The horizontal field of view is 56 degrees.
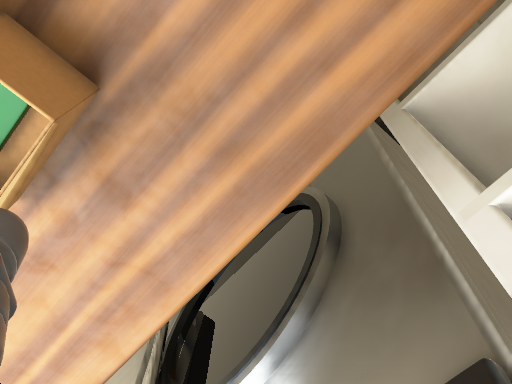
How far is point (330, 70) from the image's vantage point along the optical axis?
416 mm

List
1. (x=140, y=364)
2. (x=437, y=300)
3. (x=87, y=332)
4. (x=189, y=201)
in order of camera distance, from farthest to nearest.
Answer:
(x=140, y=364), (x=87, y=332), (x=437, y=300), (x=189, y=201)

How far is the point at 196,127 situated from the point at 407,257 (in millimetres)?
323

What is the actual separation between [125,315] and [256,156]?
9.42 inches

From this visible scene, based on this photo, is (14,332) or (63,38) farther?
(14,332)

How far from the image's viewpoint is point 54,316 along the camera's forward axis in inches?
21.23

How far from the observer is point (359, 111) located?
1.413ft

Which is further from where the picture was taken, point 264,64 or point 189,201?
point 189,201

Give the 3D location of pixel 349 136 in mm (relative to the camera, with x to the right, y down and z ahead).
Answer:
(86, -51, 441)

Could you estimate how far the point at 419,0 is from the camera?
0.391m

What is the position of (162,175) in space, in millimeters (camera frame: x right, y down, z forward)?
(-90, -16, 463)

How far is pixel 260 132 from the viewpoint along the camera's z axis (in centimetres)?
44.2

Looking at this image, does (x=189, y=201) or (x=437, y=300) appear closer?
(x=189, y=201)

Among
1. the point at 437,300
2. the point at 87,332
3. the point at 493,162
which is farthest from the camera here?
the point at 493,162

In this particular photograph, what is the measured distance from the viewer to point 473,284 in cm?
52.6

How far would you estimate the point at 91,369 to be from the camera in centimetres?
57.1

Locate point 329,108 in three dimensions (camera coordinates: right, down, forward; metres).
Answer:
(0.066, -0.075, 0.430)

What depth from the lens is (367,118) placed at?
433mm

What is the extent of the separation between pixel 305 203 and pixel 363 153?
146 mm

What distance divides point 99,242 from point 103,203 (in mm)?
46

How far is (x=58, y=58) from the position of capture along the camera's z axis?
16.21 inches

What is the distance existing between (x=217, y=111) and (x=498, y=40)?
2.238ft

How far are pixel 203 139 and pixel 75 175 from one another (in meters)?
0.131
